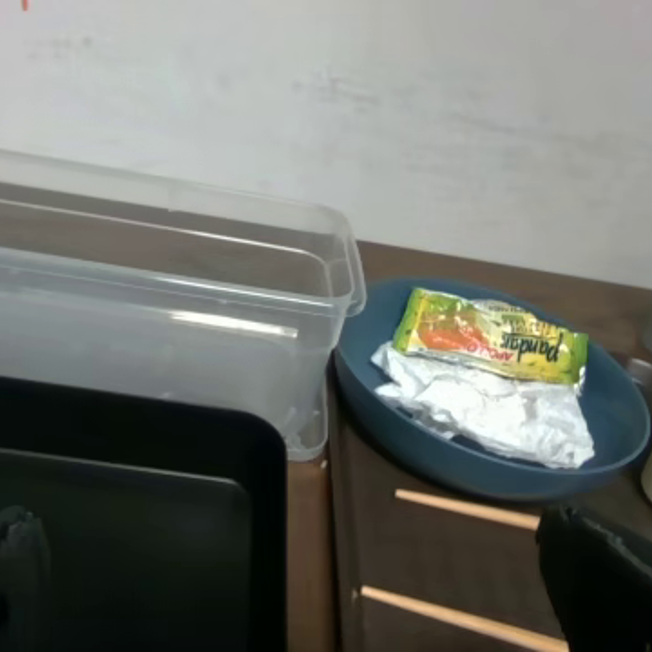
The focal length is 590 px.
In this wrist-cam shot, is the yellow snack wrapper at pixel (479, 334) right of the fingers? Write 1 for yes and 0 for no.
1

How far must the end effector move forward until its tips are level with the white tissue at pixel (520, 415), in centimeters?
23.9 cm.

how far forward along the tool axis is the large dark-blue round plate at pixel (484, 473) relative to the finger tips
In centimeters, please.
17.1 cm.

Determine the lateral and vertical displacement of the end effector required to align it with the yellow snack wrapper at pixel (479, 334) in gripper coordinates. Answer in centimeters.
14.2 cm to the right; 12.6 cm down.

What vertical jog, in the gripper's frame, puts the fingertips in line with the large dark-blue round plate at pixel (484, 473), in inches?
5.2 in down.

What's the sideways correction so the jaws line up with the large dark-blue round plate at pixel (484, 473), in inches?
4.0 in to the right.

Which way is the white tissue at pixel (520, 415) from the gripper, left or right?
Right.

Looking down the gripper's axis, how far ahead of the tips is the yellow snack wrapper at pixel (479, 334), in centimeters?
32.3 cm.

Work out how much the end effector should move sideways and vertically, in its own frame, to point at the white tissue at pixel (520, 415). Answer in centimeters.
14.7 cm to the right; 14.2 cm down.

